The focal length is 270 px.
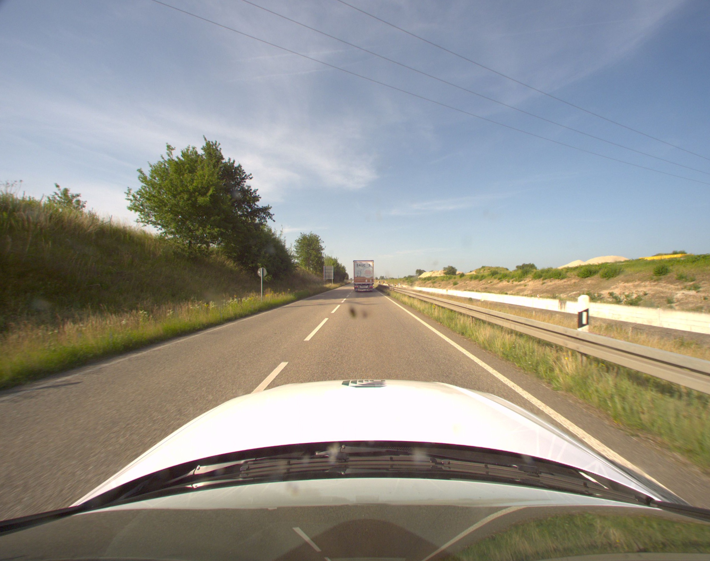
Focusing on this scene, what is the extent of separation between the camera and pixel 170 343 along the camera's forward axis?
7.00 m

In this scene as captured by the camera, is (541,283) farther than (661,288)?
Yes

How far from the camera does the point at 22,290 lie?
26.1 feet

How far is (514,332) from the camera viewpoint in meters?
6.07

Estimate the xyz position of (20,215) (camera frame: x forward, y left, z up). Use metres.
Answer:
(11.37, 14.54, 2.67)

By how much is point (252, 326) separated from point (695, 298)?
2048 inches

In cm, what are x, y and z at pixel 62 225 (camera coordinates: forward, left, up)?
(1291, 1448, 254)

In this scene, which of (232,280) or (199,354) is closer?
(199,354)

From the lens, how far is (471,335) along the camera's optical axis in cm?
655

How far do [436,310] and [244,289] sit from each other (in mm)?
16913

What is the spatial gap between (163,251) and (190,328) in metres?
11.7

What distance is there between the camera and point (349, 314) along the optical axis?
1198cm

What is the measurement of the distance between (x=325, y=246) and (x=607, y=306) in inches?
2185

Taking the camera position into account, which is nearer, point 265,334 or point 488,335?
point 488,335

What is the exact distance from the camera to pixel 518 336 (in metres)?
6.46

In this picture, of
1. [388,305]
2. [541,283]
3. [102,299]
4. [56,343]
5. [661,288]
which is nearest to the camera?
[56,343]

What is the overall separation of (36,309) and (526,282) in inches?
3380

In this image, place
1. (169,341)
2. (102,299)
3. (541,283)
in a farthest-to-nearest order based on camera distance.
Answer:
(541,283) > (102,299) > (169,341)

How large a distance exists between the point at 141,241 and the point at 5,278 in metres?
9.66

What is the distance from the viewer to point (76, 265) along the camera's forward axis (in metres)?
10.8

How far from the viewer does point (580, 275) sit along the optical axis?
58.5 m

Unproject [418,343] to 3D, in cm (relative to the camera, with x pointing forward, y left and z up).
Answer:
(637, -141, -153)

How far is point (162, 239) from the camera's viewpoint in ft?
59.1
